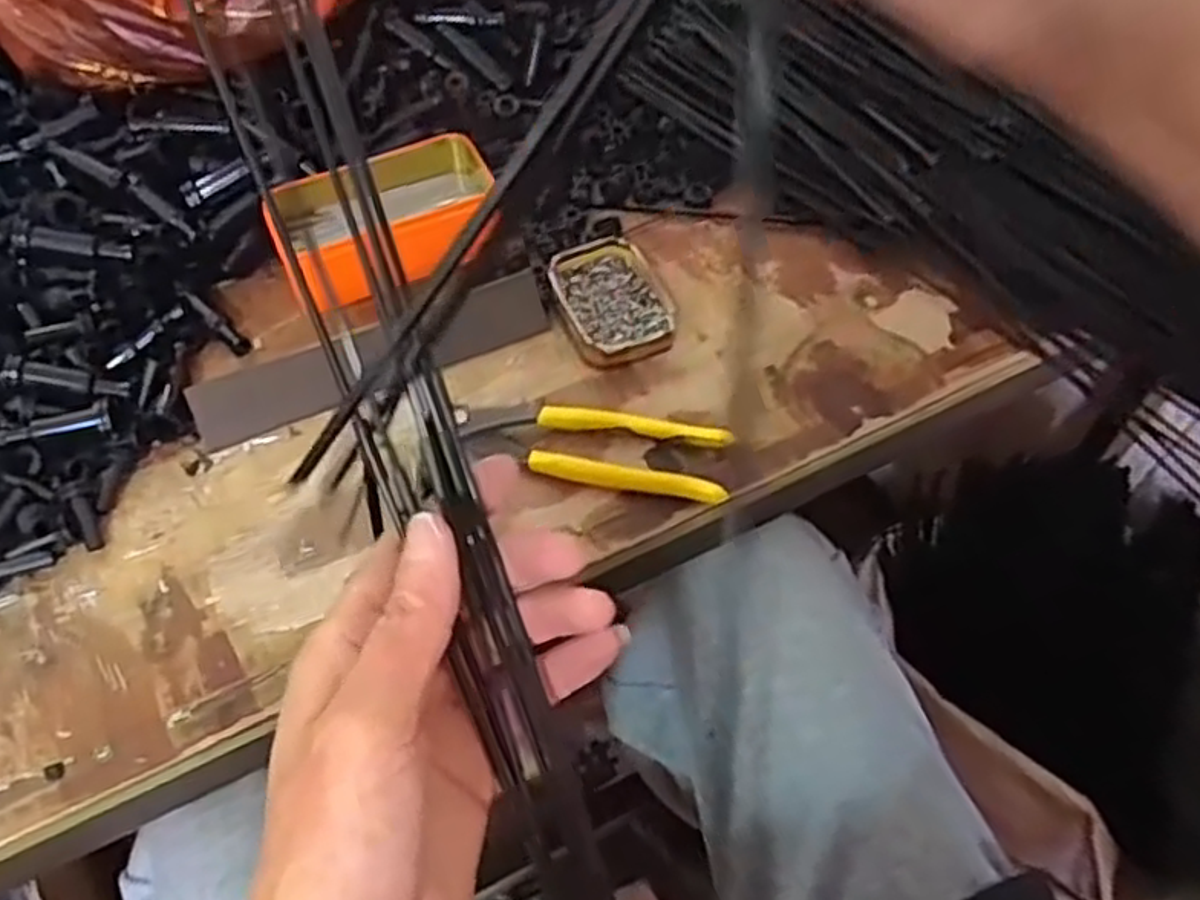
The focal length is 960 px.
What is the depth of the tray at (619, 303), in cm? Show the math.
Edges: (592, 242), (635, 361)
Actual span: about 7.7 cm
Span in the image = sqrt((635 - 592)^2 + (361 - 242)^2) = 127 px
Distance = focal length * actual span / span in the image = 960 * 7.7 / 127 = 58.2 cm
